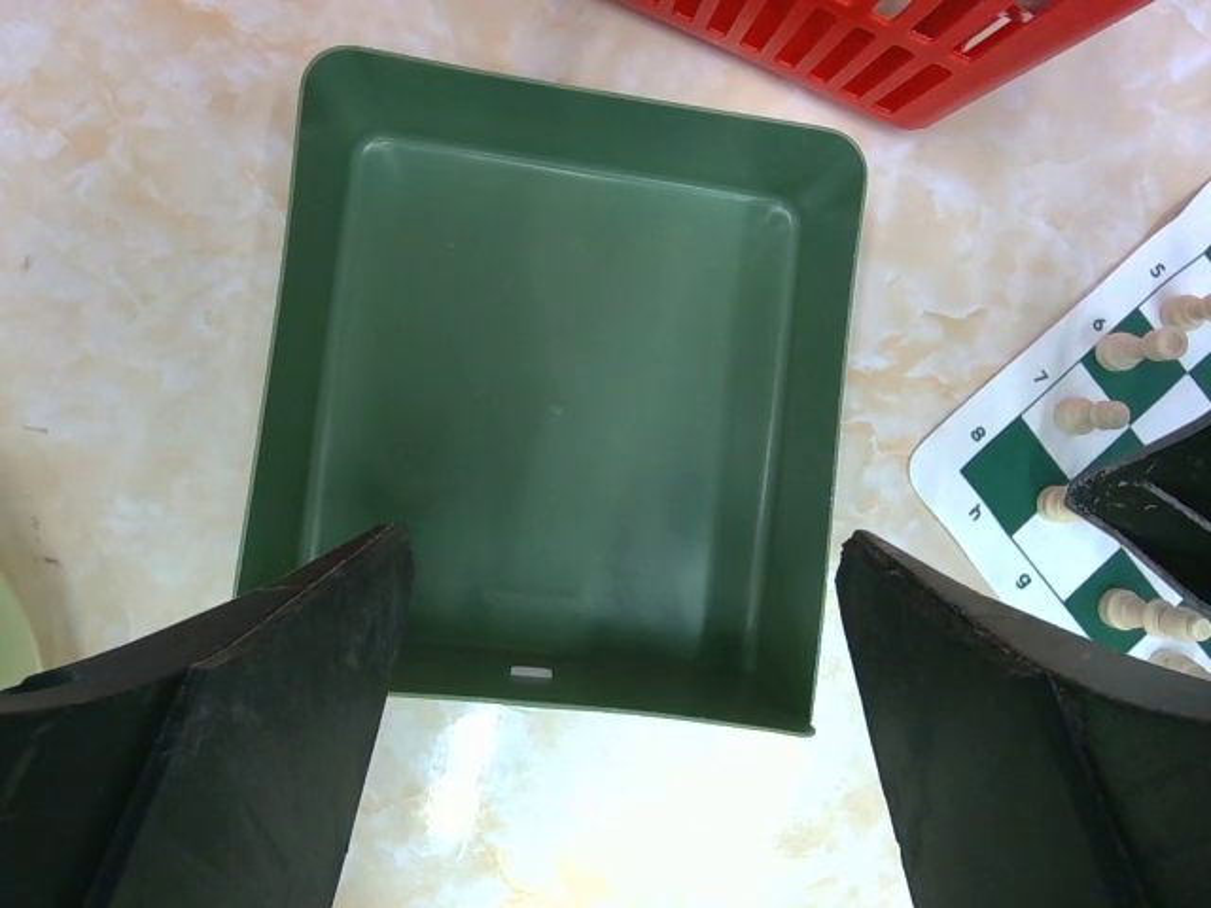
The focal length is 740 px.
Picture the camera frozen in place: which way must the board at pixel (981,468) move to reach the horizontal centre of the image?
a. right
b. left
b
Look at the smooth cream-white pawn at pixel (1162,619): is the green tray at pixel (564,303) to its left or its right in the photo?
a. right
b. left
b
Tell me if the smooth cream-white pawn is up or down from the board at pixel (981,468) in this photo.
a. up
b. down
b
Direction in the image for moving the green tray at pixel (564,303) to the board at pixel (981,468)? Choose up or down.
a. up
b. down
b
